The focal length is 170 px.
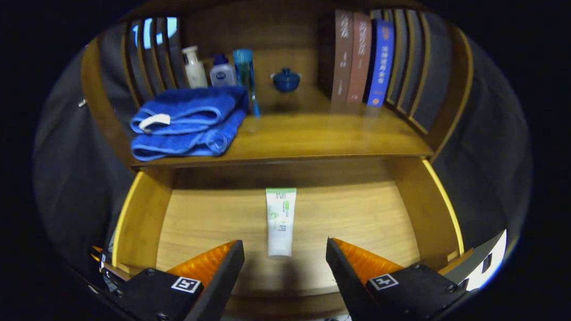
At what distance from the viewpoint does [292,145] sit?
22.7cm

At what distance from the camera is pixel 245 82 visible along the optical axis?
0.32 m

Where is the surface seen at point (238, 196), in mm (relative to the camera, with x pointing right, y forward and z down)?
(-85, 298, 73)

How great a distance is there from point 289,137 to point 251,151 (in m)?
0.06

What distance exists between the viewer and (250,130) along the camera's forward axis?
0.848ft

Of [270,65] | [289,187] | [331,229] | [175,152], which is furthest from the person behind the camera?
[270,65]

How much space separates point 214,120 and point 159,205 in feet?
0.71

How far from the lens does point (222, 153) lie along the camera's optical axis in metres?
0.21

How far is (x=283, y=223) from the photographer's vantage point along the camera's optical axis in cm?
24.5

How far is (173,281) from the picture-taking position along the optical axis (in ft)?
0.17

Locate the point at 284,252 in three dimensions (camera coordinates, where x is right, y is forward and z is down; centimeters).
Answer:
(-0.1, 21.5, 15.0)

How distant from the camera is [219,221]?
0.26m

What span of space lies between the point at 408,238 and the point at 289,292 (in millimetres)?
234

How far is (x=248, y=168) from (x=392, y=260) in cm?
33.9

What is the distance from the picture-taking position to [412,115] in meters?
0.27

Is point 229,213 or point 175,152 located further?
point 229,213

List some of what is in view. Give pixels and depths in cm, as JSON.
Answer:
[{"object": "wooden drawer", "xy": [143, 224], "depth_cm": 19.6}, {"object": "countertop", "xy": [323, 135], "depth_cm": 24.3}, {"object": "small blue lidded bowl", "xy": [286, 80], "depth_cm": 33.9}, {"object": "folded blue towel", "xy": [189, 123], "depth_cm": 20.6}, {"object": "slim blue bottle", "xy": [244, 76], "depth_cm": 31.3}]

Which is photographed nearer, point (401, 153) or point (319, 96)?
point (401, 153)
